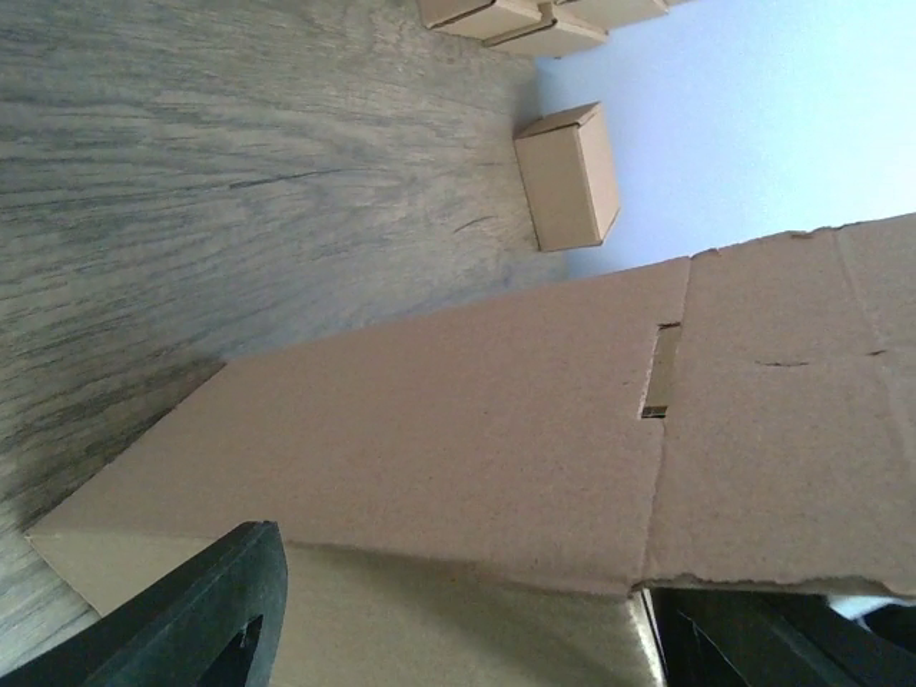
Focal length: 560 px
Along the approach direction, how far is the paper box at (455, 22) past the fingertips?
364 mm more.
left/right distance from the fingertips to the paper box at (455, 22)
Roughly 6 mm to the left for the paper box at (455, 22).
From the hand camera, give the paper box at (455, 22)'s vertical offset from the gripper centerline.
A correction of 114 mm up.
